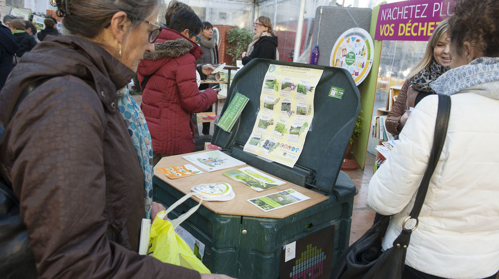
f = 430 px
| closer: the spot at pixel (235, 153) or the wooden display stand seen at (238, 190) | wooden display stand seen at (238, 190) |
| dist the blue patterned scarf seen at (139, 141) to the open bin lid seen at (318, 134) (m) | 0.92 |
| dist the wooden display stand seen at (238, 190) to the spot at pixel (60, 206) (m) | 0.98 |
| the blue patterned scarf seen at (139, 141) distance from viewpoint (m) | 1.35 |
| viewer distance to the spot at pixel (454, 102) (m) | 1.40 |
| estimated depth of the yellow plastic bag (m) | 1.29 |
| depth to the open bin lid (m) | 1.99 |
